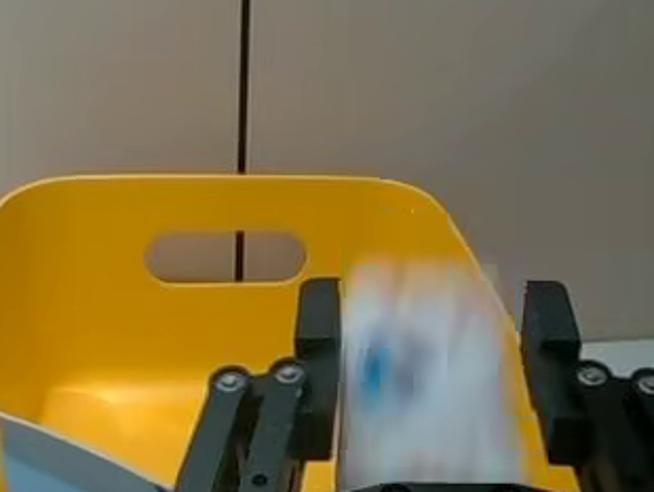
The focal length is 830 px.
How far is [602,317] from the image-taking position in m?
0.50

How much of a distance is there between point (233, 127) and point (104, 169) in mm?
66

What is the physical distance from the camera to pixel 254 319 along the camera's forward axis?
1.449 feet

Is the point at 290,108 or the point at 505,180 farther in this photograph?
the point at 505,180

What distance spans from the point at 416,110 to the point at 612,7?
0.373 ft

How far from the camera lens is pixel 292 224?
42.1 cm

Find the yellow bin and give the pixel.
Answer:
(127, 191)

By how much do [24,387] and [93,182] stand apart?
9.9 cm

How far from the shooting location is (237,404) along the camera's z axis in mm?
149

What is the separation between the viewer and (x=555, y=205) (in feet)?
1.50

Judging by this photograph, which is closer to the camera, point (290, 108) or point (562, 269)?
point (290, 108)

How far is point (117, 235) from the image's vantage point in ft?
1.34

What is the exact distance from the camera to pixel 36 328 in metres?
0.41

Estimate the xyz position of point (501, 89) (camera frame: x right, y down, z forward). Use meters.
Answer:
(0.090, -0.081, 0.419)

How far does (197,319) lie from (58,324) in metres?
0.07

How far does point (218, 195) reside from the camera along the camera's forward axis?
411 mm

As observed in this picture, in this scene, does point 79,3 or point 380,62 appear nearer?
point 79,3

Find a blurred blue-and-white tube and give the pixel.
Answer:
[433,389]

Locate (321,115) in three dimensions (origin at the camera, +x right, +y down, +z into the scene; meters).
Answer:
(-0.002, -0.066, 0.414)
